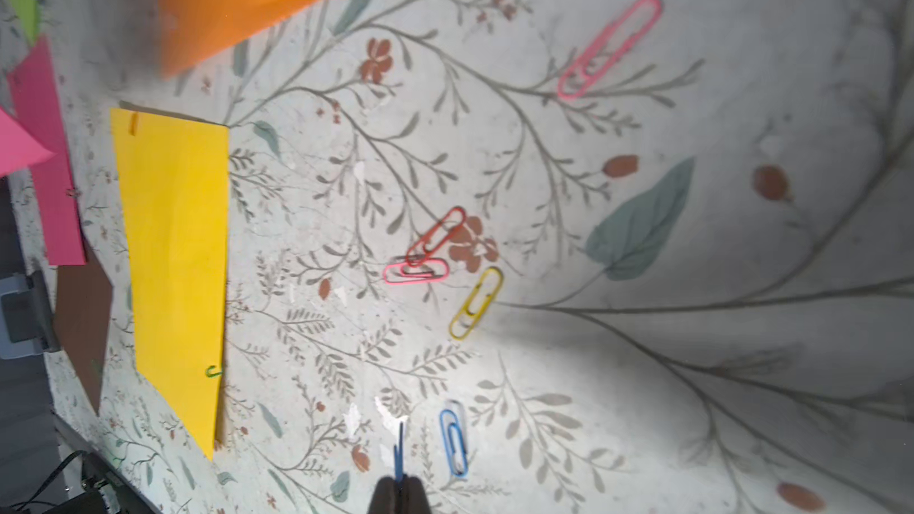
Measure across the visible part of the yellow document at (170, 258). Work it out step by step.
Physical span ≈ 20.5 cm
Edge pixels: (169, 116), (173, 409)
Span in the image = √((173 - 169)² + (409 - 116)²) = 293 px
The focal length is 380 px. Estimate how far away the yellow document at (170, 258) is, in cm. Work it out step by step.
Depth = focal length · physical span / span in the image = 380 · 20.5 / 293 = 26.6 cm
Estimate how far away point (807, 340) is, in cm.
8.6
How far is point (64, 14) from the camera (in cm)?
31.6
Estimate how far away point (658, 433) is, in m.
0.11
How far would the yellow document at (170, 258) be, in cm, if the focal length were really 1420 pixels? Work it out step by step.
Depth = focal length · physical span / span in the image = 1420 · 20.5 / 293 = 99.4 cm
